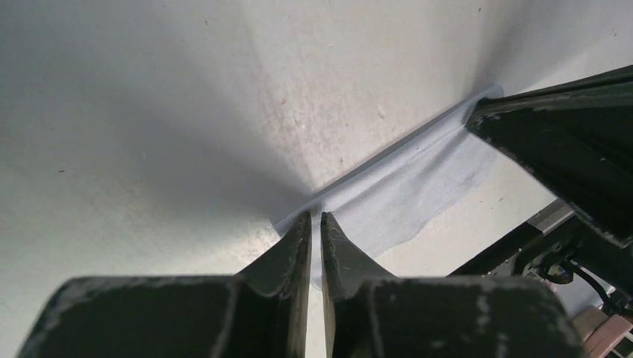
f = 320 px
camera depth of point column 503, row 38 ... 15 cm
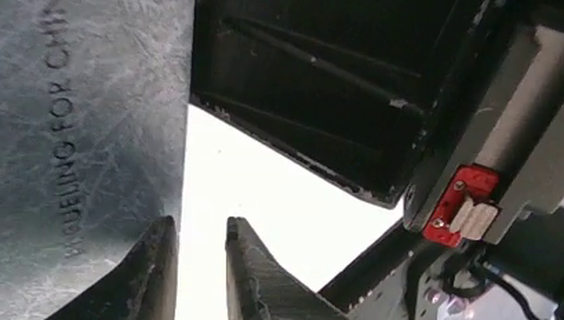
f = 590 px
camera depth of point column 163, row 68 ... 13 cm
